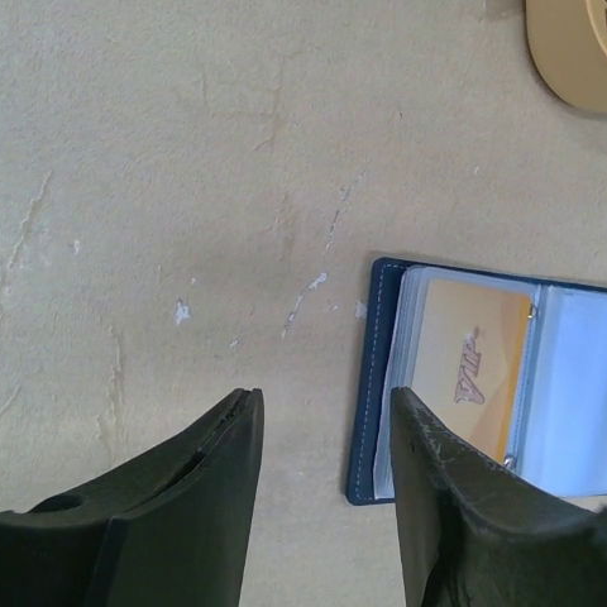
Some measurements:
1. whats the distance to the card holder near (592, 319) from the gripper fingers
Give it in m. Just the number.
0.159
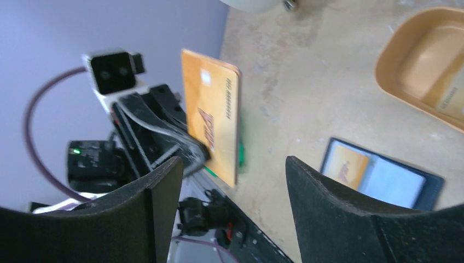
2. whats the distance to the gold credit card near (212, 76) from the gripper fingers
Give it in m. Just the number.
0.052
